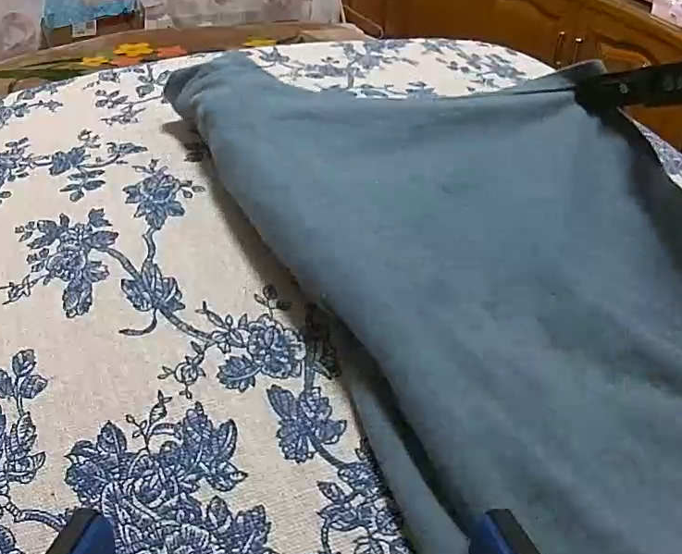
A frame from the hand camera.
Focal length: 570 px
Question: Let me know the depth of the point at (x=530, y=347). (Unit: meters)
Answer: ~0.162 meters

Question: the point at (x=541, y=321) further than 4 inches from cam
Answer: yes

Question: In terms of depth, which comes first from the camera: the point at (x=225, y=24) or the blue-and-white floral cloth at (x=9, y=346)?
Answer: the blue-and-white floral cloth at (x=9, y=346)

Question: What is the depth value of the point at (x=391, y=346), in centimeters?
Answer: ~14.9 centimeters

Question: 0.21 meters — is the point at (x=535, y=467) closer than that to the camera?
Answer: yes

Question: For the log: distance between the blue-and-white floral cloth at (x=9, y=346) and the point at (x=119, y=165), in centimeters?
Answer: ~10.6 centimeters

